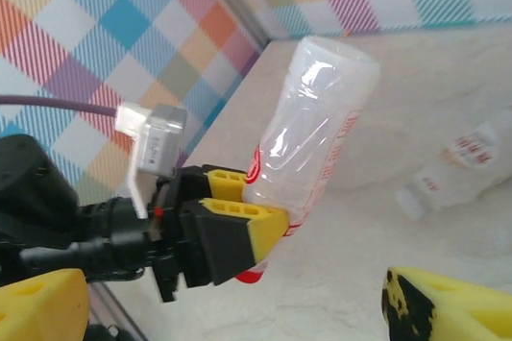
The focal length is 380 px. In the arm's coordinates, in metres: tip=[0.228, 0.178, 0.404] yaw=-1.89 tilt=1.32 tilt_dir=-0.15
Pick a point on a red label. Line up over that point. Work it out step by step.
Red label: at (253, 175)
Going straight down, the gripper lands: below the image
Offset right in the image ≈ -0.051 m
Offset up in the image ≈ 0.139 m
Image right, in the arm's axes = (cos(yaw), sin(yaw)) = (cos(-1.89), sin(-1.89)) = (-0.314, -0.949)
Image up, in the arm's axes = (-sin(yaw), cos(yaw)) = (0.949, -0.314)
Move = offset right * image right + offset up * image up = -0.051 * (-0.314, -0.949) + 0.139 * (0.949, -0.314) = (0.148, 0.005) m
Goal = tip + move = (0.228, 0.178) + (0.148, 0.005) = (0.376, 0.183) m
Length of the move = sqrt(0.148^2 + 0.005^2) = 0.148 m
Already lined up (within 0.02 m)? 0.148 >= 0.02, so no
